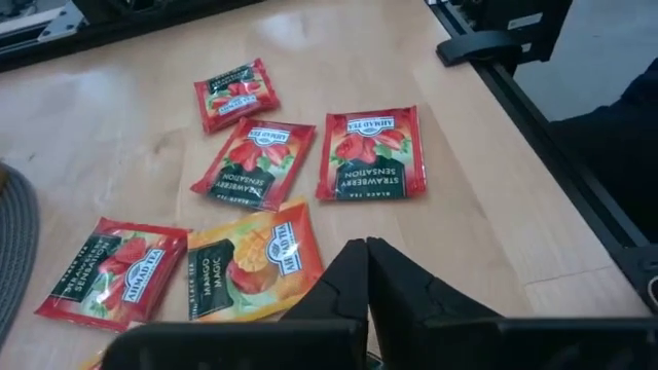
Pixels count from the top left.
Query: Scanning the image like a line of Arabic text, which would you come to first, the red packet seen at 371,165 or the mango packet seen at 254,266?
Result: the red packet
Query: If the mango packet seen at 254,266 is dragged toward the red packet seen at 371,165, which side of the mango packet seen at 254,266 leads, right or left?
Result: right
